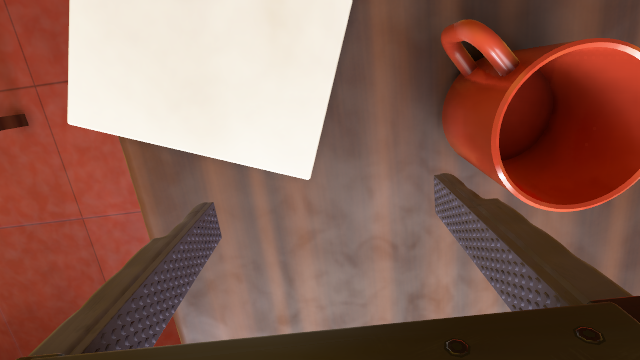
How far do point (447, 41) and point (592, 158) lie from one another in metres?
0.116

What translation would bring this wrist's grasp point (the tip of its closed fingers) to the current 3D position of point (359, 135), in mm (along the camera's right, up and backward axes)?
(29, 52, -73)

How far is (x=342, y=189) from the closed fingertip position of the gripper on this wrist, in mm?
89

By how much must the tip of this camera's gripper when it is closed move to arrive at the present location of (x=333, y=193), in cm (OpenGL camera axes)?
(0.9, 0.5, -8.8)

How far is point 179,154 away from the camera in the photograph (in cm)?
28.9

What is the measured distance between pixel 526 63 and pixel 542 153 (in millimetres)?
107

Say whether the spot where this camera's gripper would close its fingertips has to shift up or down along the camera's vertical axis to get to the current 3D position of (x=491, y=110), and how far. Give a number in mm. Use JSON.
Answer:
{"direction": "up", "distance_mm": 53}

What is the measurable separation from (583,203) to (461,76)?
115 millimetres

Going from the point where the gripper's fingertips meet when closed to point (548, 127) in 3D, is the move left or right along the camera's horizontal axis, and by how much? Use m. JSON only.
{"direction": "right", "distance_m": 0.172}

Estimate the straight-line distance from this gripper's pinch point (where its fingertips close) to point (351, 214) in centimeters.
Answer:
9.7

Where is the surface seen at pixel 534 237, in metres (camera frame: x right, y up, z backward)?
(0.073, -0.020, -0.120)

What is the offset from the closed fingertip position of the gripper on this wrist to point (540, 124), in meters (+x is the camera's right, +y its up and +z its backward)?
(0.167, 0.059, -0.061)

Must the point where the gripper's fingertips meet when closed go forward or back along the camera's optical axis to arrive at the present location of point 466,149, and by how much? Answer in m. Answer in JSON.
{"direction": "forward", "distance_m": 0.022}

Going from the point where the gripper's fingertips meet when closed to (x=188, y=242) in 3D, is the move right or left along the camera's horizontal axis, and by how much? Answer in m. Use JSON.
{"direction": "left", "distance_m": 0.066}

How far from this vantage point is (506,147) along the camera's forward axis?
274 millimetres

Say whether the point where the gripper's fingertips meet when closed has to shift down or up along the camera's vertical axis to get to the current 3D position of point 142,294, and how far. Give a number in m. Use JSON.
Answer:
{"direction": "down", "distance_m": 0.025}

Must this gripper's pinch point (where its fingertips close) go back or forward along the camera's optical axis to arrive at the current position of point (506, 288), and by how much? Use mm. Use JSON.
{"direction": "back", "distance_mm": 86}

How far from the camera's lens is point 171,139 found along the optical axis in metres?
0.280

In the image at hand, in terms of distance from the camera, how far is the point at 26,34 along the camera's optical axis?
975 millimetres

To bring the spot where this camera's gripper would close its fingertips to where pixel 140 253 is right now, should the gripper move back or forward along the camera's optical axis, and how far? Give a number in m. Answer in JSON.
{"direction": "back", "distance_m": 0.057}
